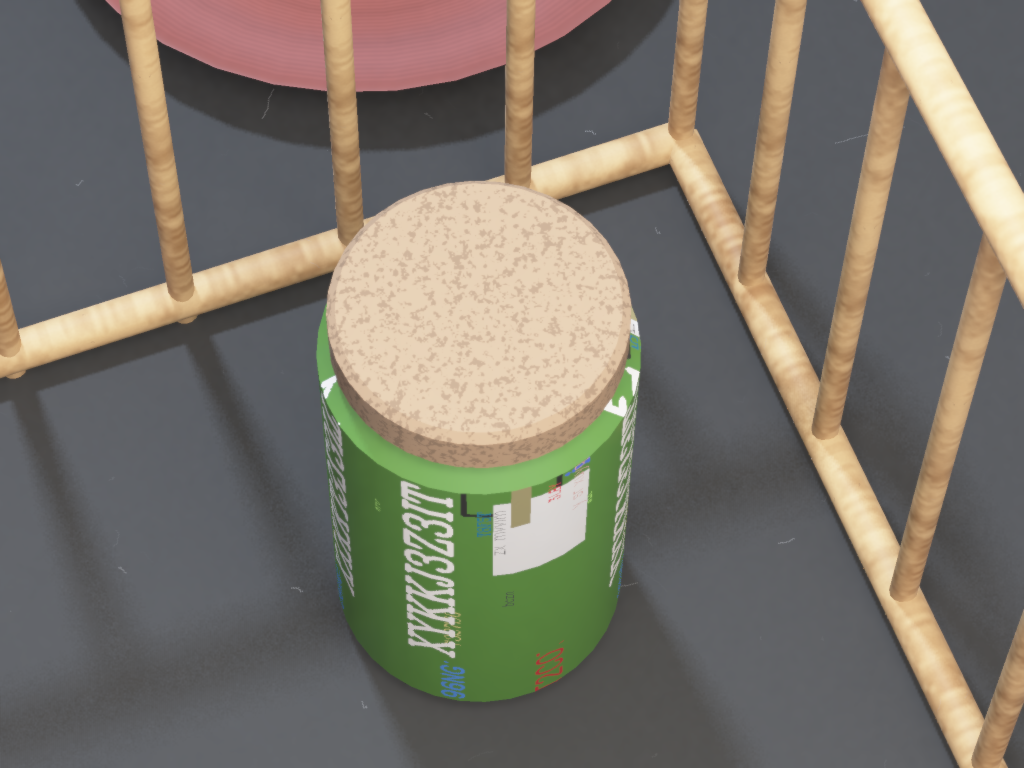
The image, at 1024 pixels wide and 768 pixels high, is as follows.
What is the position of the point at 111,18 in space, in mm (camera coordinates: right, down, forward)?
(-116, -106, 925)

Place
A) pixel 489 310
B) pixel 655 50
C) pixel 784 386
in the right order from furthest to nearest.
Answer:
pixel 655 50 > pixel 784 386 > pixel 489 310

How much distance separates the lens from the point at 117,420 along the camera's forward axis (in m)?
0.862

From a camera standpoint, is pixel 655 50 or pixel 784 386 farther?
pixel 655 50

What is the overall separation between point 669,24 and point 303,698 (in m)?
0.233

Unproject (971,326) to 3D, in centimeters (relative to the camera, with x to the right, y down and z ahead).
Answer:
(10.0, -1.3, 70.0)

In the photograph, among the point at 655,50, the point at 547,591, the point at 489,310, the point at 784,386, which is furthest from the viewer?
the point at 655,50

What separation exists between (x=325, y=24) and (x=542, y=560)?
0.144m

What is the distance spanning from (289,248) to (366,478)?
15.8cm

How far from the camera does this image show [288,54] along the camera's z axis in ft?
2.956

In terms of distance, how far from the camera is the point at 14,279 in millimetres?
882

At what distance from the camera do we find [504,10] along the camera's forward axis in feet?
2.991

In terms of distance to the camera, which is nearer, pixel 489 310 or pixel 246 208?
pixel 489 310

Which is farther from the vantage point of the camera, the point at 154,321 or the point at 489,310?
the point at 154,321

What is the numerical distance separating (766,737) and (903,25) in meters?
0.216

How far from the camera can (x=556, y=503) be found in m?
0.728

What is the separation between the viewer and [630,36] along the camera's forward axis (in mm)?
923

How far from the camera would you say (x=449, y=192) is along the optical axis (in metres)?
0.728

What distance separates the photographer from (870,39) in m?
0.924

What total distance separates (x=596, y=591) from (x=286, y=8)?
0.220 meters

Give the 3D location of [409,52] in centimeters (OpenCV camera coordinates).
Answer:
(-2.9, -9.3, 90.2)

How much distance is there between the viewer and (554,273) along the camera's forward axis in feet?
2.356

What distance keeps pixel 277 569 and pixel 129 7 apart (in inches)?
6.62
